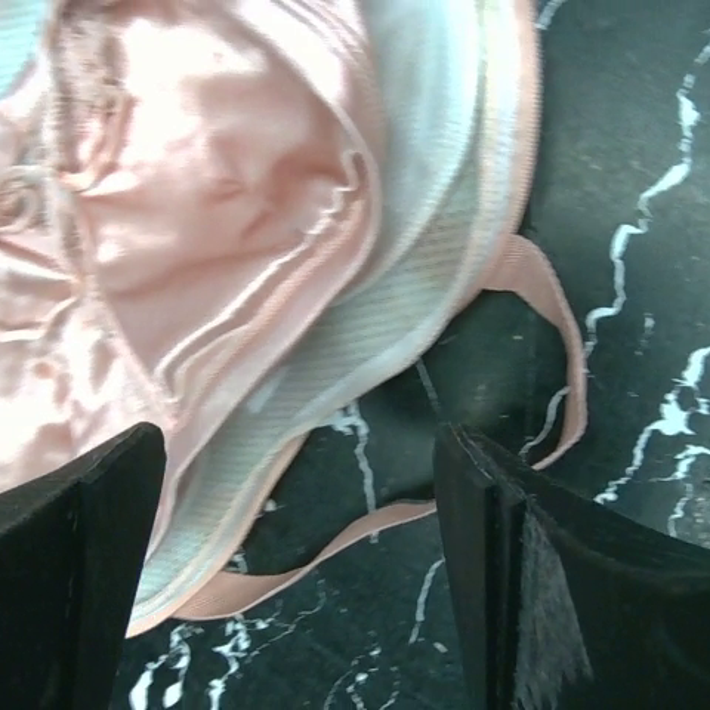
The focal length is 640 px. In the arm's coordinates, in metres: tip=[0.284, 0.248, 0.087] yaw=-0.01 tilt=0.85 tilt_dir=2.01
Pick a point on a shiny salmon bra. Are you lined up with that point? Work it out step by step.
Shiny salmon bra: at (181, 252)
Going straight down, the gripper lands at: (400, 386)
Gap right in the picture ≈ -0.059 m
Gap up in the picture ≈ 0.044 m
Picture right, in the arm's axes = (cos(yaw), sin(yaw)) = (cos(-0.01), sin(-0.01)) = (1.000, -0.010)
Picture up, in the arm's axes = (-sin(yaw), cos(yaw)) = (0.010, 1.000)
Move = gap right × picture right + gap up × picture up = -0.059 × (1.000, -0.010) + 0.044 × (0.010, 1.000) = (-0.059, 0.045) m
Goal = tip + move = (0.284, 0.248) + (-0.059, 0.045) = (0.225, 0.293) m
Distance to move = √((-0.059)² + 0.045²) = 0.074 m
Lined up (within 0.02 m)? 0.074 ≥ 0.02, so no
